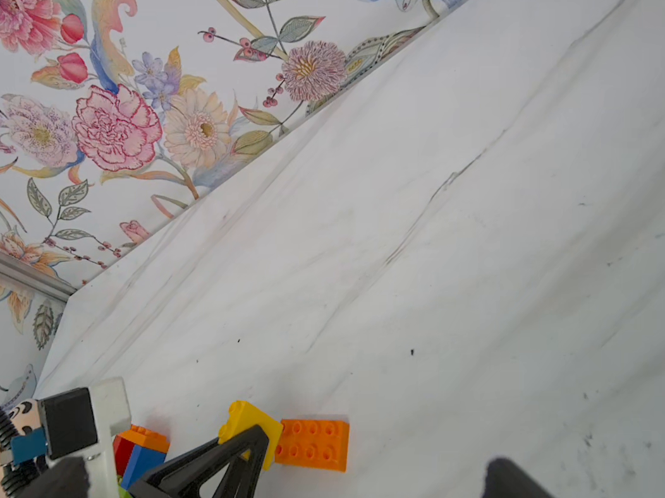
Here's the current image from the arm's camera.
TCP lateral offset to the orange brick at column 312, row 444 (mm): right 20
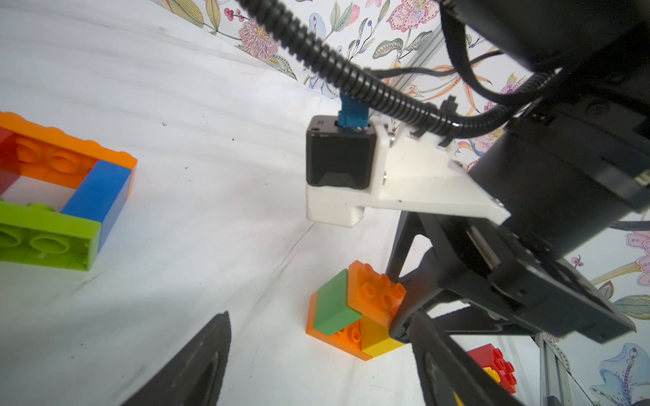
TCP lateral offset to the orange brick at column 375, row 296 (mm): right 35
